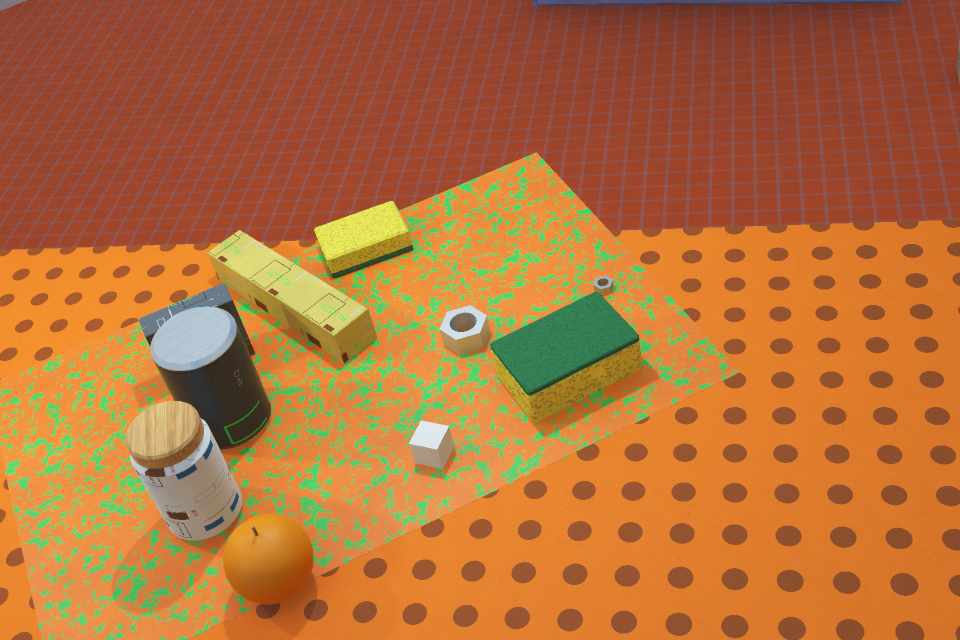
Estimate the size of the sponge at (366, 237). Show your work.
True size: about 8.5 cm
Edges: (323, 253), (405, 224)
Apparent size = sqrt((405 - 323)^2 + (253 - 224)^2) = 87 px
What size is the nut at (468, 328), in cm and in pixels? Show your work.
True size: about 4.3 cm
Edges: (442, 336), (488, 323)
Apparent size = sqrt((488 - 442)^2 + (336 - 323)^2) = 48 px
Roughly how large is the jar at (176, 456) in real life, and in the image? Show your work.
True size: about 11.8 cm
Edges: (151, 406), (215, 534)
Apparent size = sqrt((215 - 151)^2 + (534 - 406)^2) = 143 px
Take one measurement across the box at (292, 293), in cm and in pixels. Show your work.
True size: about 5.2 cm
Edges: (277, 317), (307, 272)
Apparent size = sqrt((307 - 277)^2 + (317 - 272)^2) = 54 px
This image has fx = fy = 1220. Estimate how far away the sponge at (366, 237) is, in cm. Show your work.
Distance from the camera = focal length * true size / apparent size = 1220 * 8.5 / 87 = 119.2 cm
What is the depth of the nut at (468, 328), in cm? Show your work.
Distance from the camera = focal length * true size / apparent size = 1220 * 4.3 / 48 = 109.3 cm
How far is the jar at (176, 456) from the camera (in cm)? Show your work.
Distance from the camera = focal length * true size / apparent size = 1220 * 11.8 / 143 = 100.7 cm
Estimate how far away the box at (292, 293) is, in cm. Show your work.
Distance from the camera = focal length * true size / apparent size = 1220 * 5.2 / 54 = 117.5 cm
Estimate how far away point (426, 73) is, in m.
2.88
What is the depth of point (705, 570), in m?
0.90
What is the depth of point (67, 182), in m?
2.80
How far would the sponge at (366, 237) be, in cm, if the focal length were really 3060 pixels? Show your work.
Distance from the camera = focal length * true size / apparent size = 3060 * 8.5 / 87 = 299.0 cm
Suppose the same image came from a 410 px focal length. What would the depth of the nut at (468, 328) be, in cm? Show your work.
Distance from the camera = focal length * true size / apparent size = 410 * 4.3 / 48 = 36.7 cm
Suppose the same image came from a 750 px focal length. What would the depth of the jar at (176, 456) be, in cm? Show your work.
Distance from the camera = focal length * true size / apparent size = 750 * 11.8 / 143 = 61.9 cm
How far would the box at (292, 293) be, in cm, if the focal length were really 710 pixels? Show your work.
Distance from the camera = focal length * true size / apparent size = 710 * 5.2 / 54 = 68.4 cm
